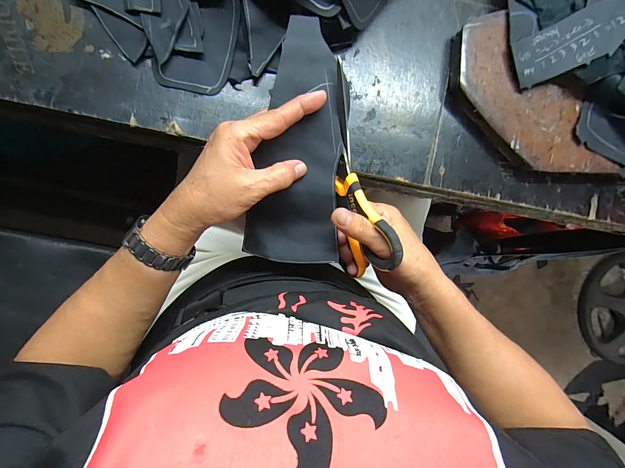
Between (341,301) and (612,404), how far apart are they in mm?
1712

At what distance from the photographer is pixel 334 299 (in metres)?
0.25

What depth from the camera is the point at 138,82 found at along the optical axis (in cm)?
26.9

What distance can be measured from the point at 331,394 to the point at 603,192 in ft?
1.38

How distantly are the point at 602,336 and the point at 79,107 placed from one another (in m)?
1.79

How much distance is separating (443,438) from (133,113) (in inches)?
13.60

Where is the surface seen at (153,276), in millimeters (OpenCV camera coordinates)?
(-135, 36, 247)

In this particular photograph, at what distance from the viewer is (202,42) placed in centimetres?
27.2

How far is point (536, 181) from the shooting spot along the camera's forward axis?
35.6 centimetres

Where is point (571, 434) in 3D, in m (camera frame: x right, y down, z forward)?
(0.222, 0.172, 0.263)

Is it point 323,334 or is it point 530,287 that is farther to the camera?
point 530,287

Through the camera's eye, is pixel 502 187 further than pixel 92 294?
Yes

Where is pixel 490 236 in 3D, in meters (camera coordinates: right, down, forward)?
(0.435, 0.005, 0.739)

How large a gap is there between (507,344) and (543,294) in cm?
118.7

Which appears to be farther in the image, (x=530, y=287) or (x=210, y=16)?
(x=530, y=287)

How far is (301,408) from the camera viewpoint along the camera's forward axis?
16.6 cm

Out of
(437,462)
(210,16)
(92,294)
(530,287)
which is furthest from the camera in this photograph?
(530,287)

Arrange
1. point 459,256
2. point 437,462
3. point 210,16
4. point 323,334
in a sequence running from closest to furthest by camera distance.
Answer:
point 437,462, point 323,334, point 210,16, point 459,256

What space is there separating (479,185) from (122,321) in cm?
38.7

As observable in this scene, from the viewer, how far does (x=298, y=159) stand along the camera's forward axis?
0.865 ft

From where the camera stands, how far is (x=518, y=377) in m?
0.28

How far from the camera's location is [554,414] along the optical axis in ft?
0.89

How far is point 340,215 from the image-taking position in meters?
0.26
